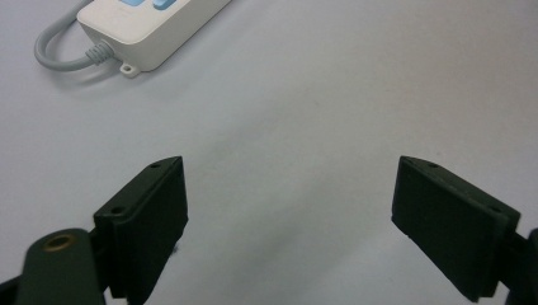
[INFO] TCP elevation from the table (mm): 55
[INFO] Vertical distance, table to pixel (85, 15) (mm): 29
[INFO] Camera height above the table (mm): 158
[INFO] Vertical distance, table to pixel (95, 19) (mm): 30
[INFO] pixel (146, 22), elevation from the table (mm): 30
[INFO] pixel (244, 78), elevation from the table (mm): 0
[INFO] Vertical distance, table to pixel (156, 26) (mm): 30
